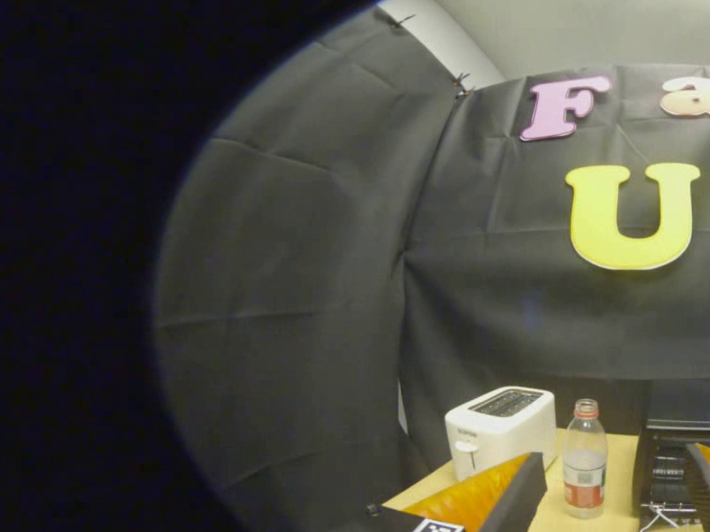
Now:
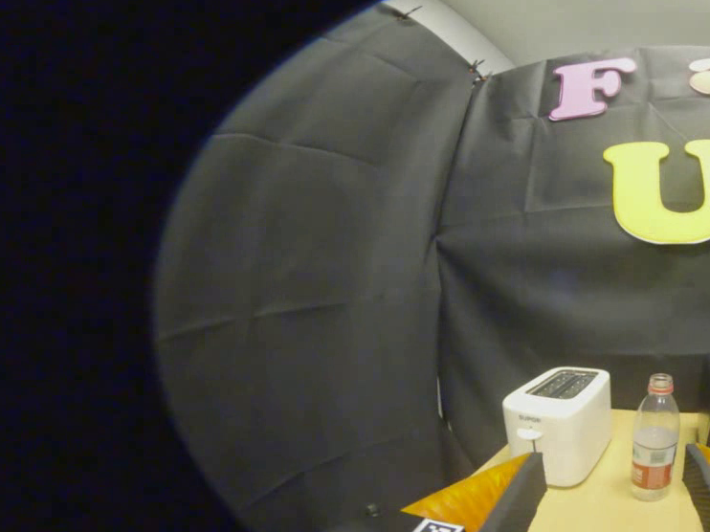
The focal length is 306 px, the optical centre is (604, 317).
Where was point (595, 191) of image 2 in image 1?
[555, 214]
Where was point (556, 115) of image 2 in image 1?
[527, 135]
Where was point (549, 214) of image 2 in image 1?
[510, 236]
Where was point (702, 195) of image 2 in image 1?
[658, 221]
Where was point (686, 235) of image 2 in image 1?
[639, 261]
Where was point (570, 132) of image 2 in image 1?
[539, 153]
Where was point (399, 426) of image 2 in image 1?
[360, 432]
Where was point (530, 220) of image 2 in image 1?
[492, 240]
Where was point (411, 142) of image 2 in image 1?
[388, 157]
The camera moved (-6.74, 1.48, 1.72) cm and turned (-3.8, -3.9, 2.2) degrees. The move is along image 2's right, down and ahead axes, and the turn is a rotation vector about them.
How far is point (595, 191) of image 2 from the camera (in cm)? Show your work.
Same point in image 1: (555, 214)
Lens distortion: too large to triangulate
Estimated depth ~ 73.7 cm
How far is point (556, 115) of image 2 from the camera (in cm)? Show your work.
Same point in image 1: (527, 135)
Lens distortion: too large to triangulate
Estimated depth ~ 74.1 cm
